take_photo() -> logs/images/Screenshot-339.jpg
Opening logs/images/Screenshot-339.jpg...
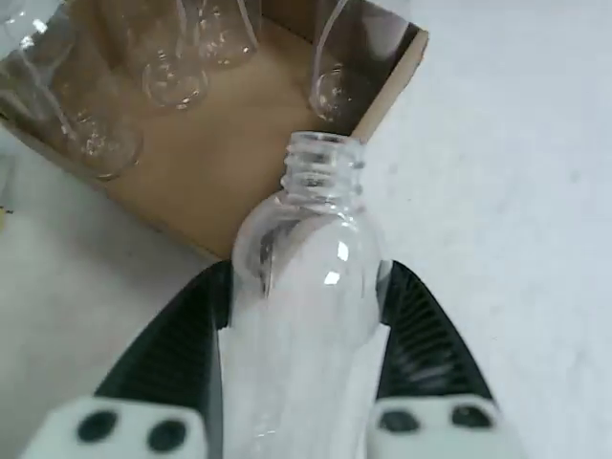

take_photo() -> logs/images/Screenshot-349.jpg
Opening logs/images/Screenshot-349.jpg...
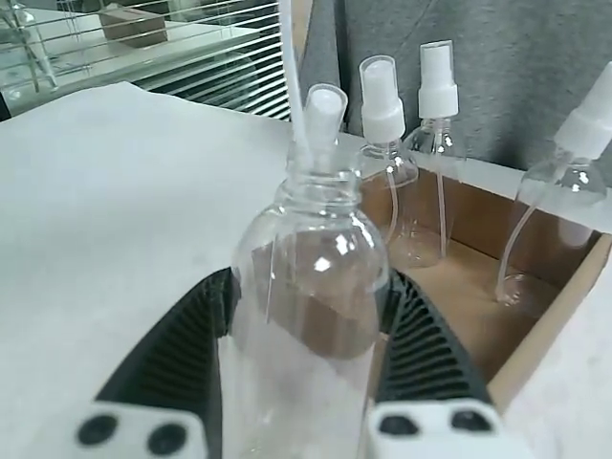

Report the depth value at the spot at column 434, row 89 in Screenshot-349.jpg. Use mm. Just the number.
254
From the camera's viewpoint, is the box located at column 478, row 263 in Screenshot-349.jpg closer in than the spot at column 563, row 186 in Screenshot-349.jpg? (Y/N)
N.
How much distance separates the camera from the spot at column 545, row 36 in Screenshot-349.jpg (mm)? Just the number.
345
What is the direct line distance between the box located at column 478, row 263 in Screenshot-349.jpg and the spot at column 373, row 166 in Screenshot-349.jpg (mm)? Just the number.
127
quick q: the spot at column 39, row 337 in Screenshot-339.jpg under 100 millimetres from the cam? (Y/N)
N.
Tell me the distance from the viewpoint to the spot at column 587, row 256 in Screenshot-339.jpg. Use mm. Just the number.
265
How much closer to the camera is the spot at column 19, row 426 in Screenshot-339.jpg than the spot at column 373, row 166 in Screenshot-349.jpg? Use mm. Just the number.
64
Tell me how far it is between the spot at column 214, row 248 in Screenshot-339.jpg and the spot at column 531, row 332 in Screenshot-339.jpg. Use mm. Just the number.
183
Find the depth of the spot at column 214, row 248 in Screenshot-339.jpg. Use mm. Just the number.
236
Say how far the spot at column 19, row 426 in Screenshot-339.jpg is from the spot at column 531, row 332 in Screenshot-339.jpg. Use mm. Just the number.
262
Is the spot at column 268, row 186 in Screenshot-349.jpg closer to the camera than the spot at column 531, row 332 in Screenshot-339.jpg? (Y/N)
N.
